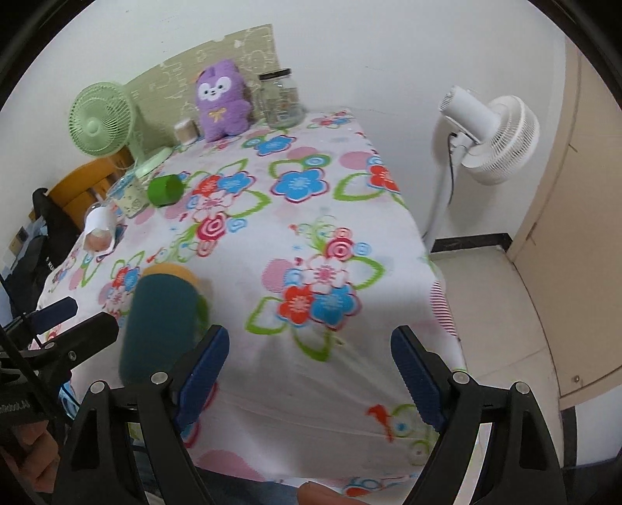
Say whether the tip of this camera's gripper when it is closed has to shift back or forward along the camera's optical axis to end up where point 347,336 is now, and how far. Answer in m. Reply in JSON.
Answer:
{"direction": "forward", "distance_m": 0.049}

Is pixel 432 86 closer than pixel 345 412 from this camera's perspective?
No

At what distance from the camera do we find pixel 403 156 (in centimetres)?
68.9

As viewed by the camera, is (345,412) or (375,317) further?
(375,317)

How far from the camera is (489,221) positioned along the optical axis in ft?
3.004

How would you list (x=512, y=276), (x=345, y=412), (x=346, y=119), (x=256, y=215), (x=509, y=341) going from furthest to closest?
1. (x=512, y=276)
2. (x=509, y=341)
3. (x=346, y=119)
4. (x=256, y=215)
5. (x=345, y=412)

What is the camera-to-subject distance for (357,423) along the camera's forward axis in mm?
136

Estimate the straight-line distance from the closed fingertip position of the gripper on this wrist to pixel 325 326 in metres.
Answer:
0.060

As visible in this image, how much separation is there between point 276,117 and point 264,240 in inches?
14.46

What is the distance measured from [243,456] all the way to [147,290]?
0.151 meters

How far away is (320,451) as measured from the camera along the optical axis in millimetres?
127

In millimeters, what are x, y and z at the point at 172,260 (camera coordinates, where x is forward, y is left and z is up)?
(267, 173, 5)

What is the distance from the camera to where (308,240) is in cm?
24.8

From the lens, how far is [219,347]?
0.333 feet

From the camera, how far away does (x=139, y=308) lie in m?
0.157

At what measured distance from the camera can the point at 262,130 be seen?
50.5cm

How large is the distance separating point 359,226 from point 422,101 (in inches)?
23.63

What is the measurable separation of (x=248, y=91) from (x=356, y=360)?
2.236 ft

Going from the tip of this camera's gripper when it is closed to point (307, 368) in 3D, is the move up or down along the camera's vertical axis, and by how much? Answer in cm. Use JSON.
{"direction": "down", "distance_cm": 4.1}

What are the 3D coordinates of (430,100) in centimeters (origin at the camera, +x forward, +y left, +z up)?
(52.6, -36.4, 49.4)

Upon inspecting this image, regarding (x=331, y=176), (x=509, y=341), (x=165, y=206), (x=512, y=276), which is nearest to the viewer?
(x=331, y=176)

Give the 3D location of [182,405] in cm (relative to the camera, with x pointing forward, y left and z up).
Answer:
(6.2, 4.3, -4.7)

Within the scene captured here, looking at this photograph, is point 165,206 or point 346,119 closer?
point 165,206

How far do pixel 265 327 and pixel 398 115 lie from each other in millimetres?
699

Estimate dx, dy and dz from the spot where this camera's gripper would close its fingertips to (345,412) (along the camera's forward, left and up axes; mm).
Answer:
(13, -24, -66)

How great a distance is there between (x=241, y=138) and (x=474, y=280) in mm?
1121

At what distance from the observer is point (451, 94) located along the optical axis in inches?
15.43
